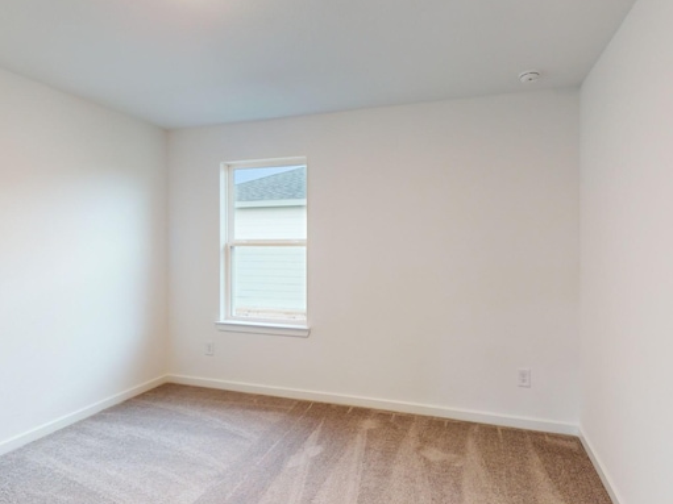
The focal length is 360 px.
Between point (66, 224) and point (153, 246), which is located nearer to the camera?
point (66, 224)

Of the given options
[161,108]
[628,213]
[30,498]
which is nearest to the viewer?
[628,213]

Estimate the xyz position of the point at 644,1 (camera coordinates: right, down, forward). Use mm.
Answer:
(1329, -1078, 1412)

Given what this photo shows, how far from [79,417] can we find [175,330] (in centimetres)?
98

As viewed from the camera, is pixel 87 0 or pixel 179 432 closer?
pixel 87 0

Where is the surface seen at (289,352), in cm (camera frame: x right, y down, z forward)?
(-40, 89, 326)

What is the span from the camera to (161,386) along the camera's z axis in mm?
3634

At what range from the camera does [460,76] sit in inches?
90.1

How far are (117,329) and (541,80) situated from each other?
386cm

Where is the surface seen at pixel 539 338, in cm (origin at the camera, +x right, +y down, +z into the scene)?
(148, 63, 249)

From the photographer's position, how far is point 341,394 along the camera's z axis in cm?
307

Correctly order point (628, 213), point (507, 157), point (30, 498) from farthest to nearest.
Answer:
1. point (507, 157)
2. point (30, 498)
3. point (628, 213)

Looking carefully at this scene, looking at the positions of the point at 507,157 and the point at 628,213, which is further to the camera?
the point at 507,157

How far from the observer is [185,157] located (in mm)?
3632

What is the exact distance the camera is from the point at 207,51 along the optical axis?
2.15 metres

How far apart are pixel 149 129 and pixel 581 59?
3.54 m

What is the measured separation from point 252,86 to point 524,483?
9.97 ft

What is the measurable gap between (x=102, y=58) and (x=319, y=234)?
5.98ft

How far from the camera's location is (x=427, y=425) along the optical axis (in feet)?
8.62

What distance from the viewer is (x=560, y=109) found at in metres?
2.40

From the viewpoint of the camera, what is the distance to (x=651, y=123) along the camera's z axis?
4.43 ft

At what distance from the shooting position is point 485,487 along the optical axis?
6.32ft

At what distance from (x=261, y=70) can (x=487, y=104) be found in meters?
1.63
